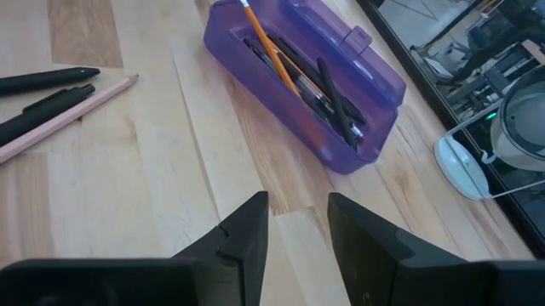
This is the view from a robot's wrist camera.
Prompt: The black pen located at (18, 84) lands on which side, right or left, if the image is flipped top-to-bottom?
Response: left

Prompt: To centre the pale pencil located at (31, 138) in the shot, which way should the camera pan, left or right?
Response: left

